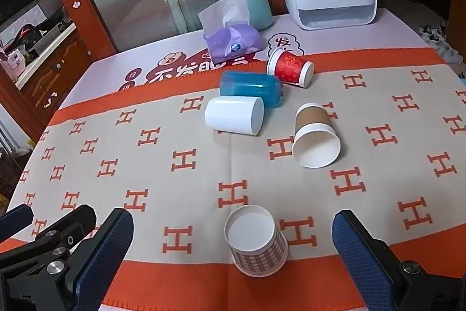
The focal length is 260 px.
(1) In a Cartesian frame with y pointing up over the image, would subtracting the y of the red paper cup near <289, 68> from the y of the checked paper cup near <257, 244> give a positive or negative number?
Solution: negative
(2) If the hand sits mid-frame, which side of it, left or right, has less room to spare because of the brown-sleeved paper cup near <314, 135>?
Solution: right
(3) From the camera's angle, does the brown-sleeved paper cup near <314, 135> head right if it's pushed away from the white cup near <233, 115>?
Solution: yes
(4) Using screen coordinates where y increases downward, is the dy needed to move a cursor from the brown-sleeved paper cup near <314, 135> to the checked paper cup near <257, 244> positive or negative?
Solution: positive
